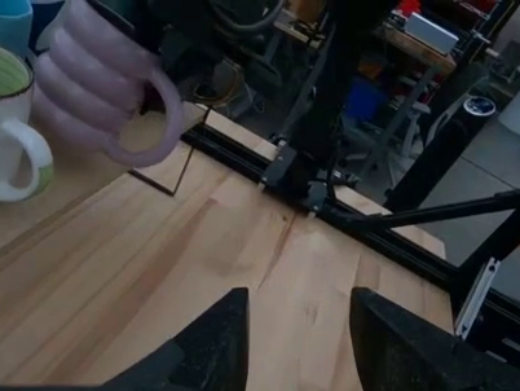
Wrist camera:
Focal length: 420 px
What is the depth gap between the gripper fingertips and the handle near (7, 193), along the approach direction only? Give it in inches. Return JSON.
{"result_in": 7.1}

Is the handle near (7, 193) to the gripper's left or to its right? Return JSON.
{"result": "left"}

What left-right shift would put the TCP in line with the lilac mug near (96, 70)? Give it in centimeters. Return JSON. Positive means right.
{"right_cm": -14.3}

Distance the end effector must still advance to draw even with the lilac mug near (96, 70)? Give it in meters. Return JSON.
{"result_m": 0.249}

